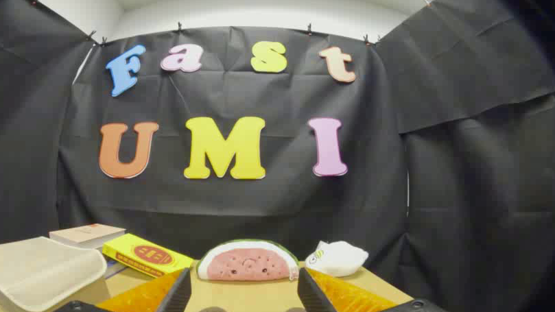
1. Is the yellow box at (147, 255) or point (312, 31) the nearer one?
the yellow box at (147, 255)
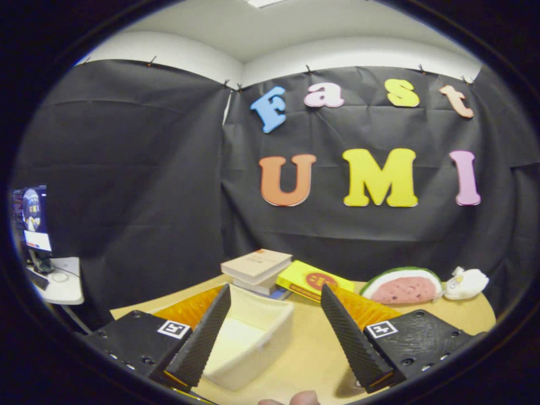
2. Is the watermelon toy at (403, 285) or point (410, 193) the nearer one?
the watermelon toy at (403, 285)
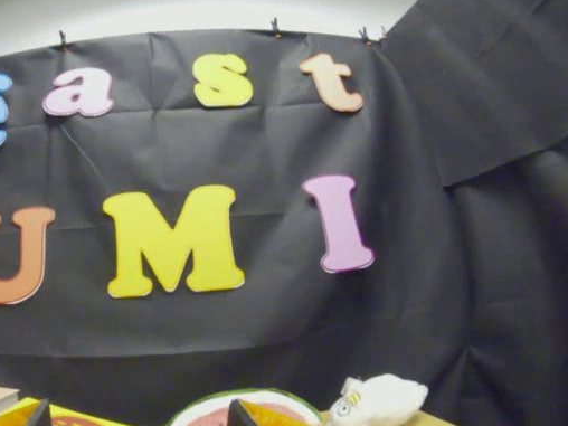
3. Is point (133, 104) or the white plush toy at (376, 404) the nearer one?
the white plush toy at (376, 404)
